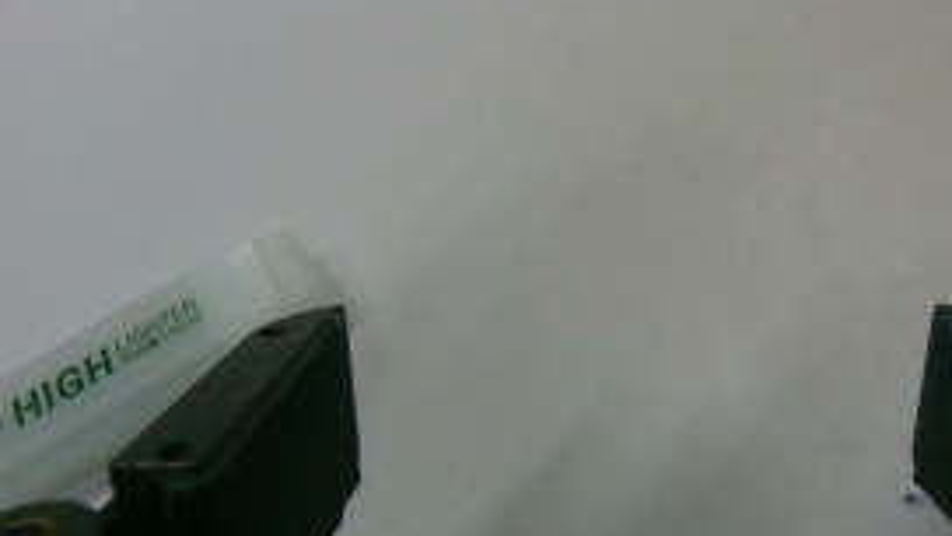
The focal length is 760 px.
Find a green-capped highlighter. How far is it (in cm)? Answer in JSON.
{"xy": [47, 425], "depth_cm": 14.2}
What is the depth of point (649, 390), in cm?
14.5
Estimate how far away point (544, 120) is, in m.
0.181
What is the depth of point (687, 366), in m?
0.146
